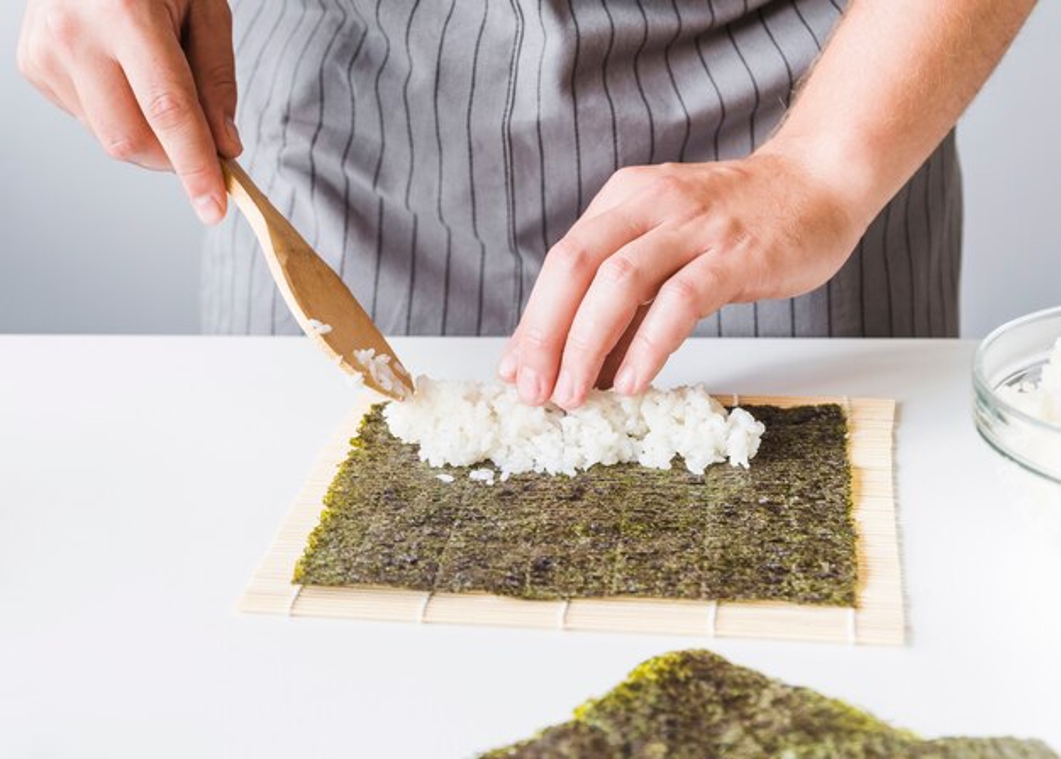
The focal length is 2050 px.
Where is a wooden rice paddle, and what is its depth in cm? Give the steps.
Location: (314, 287)
Opposite edges: (221, 161), (399, 398)
Apparent size = √((399 − 221)² + (398 − 161)²) = 296 px
Real size ≈ 11.8 cm
Distance from the camera = focal length × real size ÷ apparent size = 2050 × 11.8 ÷ 296 = 81.7 cm
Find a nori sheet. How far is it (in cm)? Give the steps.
Location: (599, 522)
Opposite edges: (314, 532), (848, 517)
Apparent size = √((848 − 314)² + (532 − 517)²) = 534 px
Real size ≈ 19.5 cm
Distance from the camera = focal length × real size ÷ apparent size = 2050 × 19.5 ÷ 534 = 74.9 cm
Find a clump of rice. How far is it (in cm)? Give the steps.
Location: (570, 434)
Opposite edges: (387, 421), (760, 434)
Apparent size = √((760 − 387)² + (434 − 421)²) = 373 px
Real size ≈ 14.5 cm
Distance from the camera = focal length × real size ÷ apparent size = 2050 × 14.5 ÷ 373 = 79.7 cm
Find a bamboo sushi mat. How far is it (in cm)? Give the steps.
Location: (621, 614)
Opposite edges: (249, 583), (895, 553)
Apparent size = √((895 − 249)² + (583 − 553)²) = 647 px
Real size ≈ 22.5 cm
Distance from the camera = focal length × real size ÷ apparent size = 2050 × 22.5 ÷ 647 = 71.3 cm
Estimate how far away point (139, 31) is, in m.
0.814
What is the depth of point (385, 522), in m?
0.755
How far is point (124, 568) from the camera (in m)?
0.742
